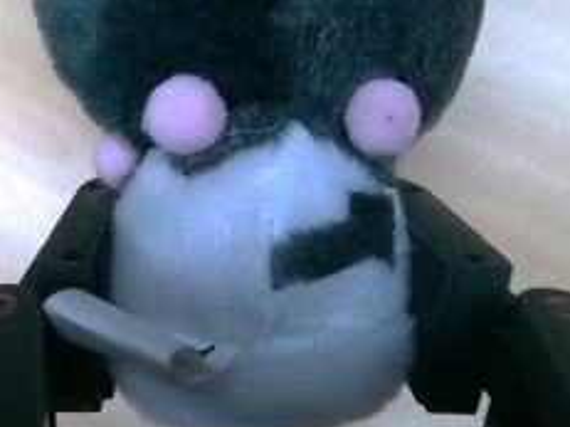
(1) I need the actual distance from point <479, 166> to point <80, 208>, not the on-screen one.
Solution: 4.1 inches
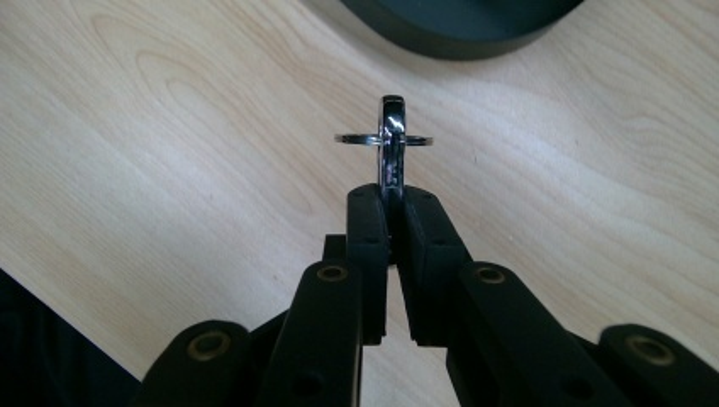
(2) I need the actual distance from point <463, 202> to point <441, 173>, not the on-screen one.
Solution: 0.8 inches
